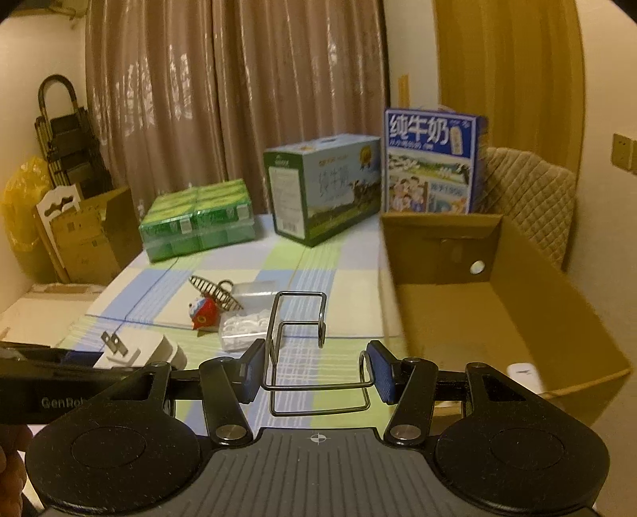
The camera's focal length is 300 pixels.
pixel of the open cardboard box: (518, 302)
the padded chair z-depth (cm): 63.1
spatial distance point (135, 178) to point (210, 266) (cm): 146.5
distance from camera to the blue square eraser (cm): no blue square eraser visible
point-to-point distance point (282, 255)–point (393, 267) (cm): 23.7
